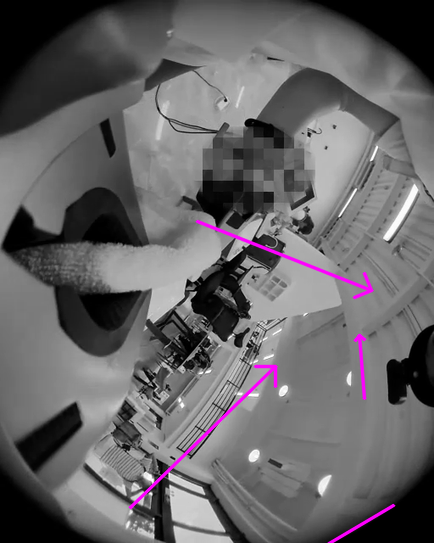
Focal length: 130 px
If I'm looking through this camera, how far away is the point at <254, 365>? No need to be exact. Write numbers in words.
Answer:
Five hundred eighty-seven centimetres.
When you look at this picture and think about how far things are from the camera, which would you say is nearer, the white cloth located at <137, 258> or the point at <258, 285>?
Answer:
The white cloth located at <137, 258>.
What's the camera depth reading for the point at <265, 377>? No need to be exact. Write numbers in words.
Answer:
Four hundred ninety-nine centimetres.
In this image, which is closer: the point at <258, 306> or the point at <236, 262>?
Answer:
The point at <236, 262>.
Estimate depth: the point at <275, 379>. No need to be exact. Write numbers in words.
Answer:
Four hundred sixty-two centimetres.
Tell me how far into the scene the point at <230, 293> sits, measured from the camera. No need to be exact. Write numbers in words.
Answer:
Two hundred six centimetres.
